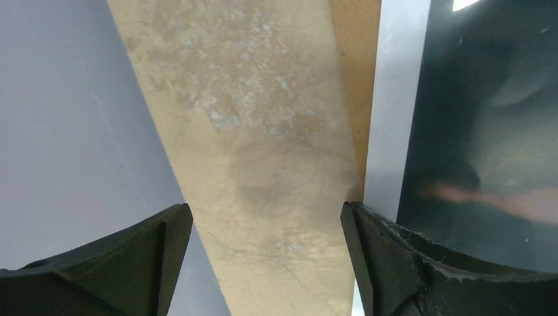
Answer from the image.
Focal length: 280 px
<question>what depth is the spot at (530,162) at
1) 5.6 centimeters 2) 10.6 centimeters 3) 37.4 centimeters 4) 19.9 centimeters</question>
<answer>2</answer>
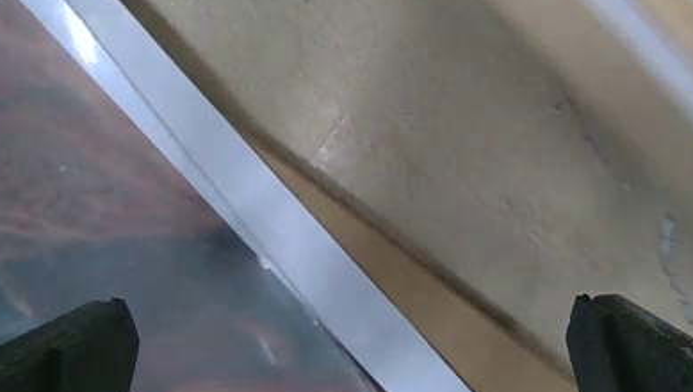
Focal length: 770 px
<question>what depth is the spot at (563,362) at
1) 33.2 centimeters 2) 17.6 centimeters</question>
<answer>2</answer>
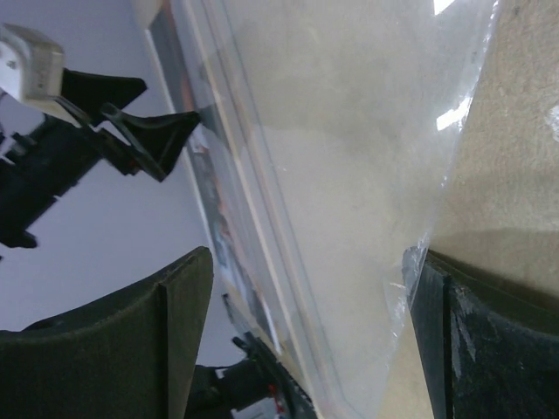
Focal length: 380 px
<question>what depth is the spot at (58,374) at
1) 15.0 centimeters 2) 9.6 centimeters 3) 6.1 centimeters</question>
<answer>3</answer>
